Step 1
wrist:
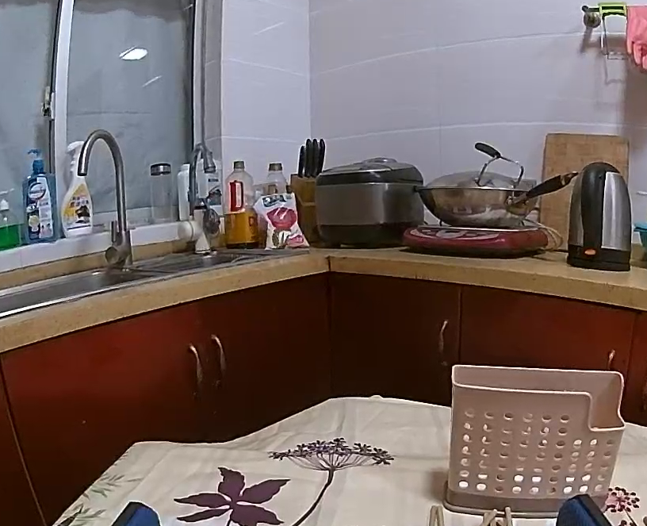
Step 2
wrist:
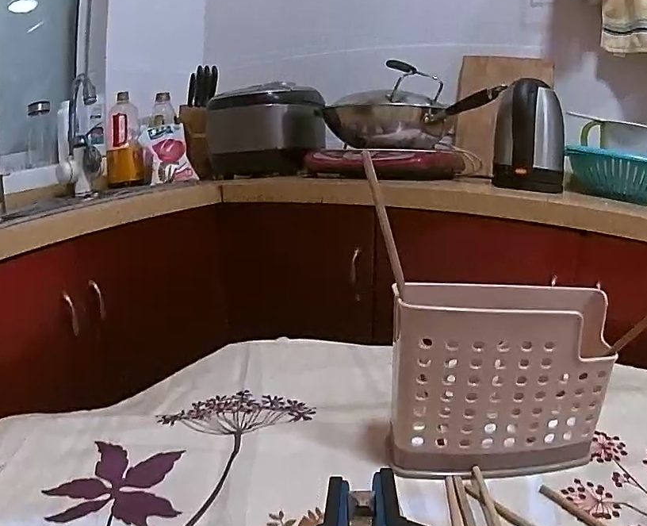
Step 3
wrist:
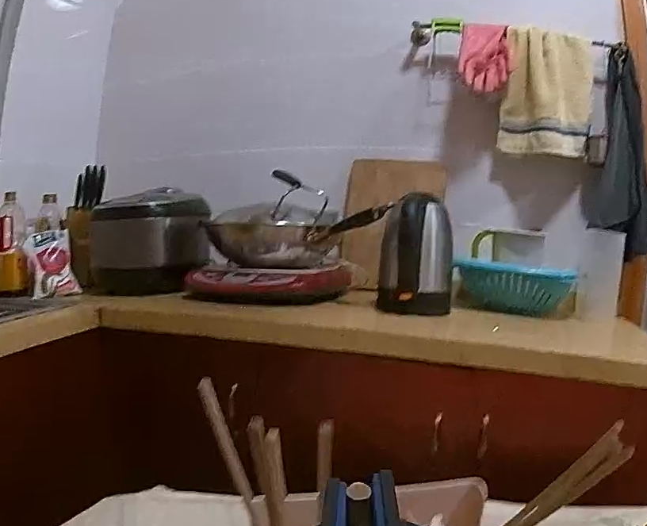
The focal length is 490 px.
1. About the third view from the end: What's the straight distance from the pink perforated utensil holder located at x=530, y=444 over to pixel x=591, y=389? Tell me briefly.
I'd say 10.3 cm.
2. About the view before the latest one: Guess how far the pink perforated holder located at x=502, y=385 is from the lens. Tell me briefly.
The depth is 33.5 cm.
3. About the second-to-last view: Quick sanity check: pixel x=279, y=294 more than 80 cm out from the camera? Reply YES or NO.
YES
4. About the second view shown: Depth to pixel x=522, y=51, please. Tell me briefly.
About 117.3 cm.
